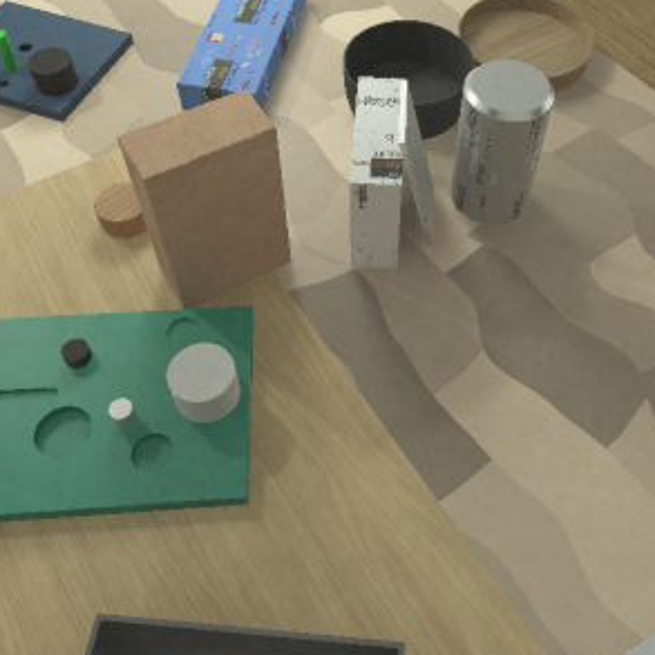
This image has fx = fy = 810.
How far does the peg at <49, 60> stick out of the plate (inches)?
1.0in
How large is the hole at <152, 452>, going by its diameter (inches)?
1.0in
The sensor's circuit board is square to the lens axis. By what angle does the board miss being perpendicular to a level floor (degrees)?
57 deg
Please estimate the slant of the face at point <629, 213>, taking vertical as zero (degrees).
90 deg
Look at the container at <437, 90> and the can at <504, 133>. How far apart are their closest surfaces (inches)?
1.8in
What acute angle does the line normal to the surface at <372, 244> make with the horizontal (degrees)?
0 deg
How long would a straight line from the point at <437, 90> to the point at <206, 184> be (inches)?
12.1in
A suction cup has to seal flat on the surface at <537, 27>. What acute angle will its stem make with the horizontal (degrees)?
90 deg
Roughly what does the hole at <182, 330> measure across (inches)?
0.9in
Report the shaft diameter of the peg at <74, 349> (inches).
0.7in
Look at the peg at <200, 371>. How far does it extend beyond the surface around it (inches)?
1.2in
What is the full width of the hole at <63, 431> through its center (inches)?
1.4in
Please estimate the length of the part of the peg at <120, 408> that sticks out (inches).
0.7in
